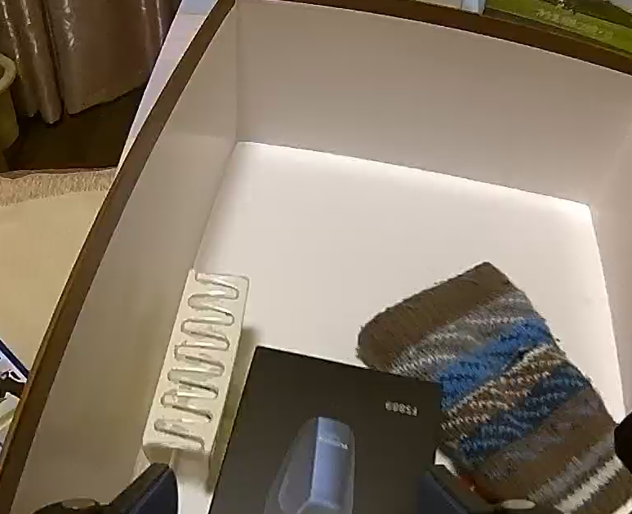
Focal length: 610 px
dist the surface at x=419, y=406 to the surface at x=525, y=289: 13.2 cm.
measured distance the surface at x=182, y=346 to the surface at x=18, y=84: 145.9 cm.
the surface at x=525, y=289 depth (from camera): 33.1 cm.
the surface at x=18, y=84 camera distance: 141.1 cm.
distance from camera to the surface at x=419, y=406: 23.3 cm.
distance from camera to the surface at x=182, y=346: 24.1 cm.
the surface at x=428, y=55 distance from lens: 32.1 cm.
